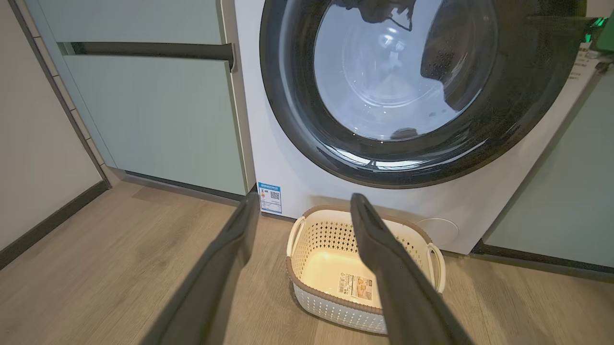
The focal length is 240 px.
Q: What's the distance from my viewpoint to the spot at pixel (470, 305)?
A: Maybe 54.7 cm.
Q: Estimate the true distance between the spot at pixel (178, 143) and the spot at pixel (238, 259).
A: Somewhere around 69.8 cm.
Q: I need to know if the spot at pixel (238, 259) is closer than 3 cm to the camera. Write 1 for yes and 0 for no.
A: 0
